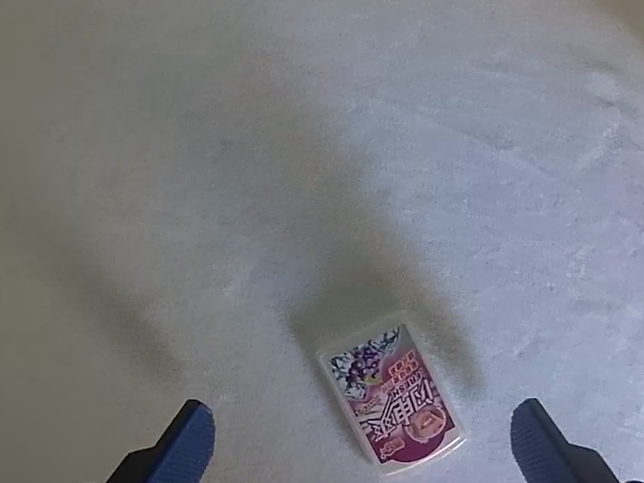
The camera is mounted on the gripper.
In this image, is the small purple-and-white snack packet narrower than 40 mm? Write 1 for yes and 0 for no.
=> 1
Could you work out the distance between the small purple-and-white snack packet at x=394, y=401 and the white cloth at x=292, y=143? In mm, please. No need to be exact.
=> 85 mm.
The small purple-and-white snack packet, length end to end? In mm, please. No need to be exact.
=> 40 mm.
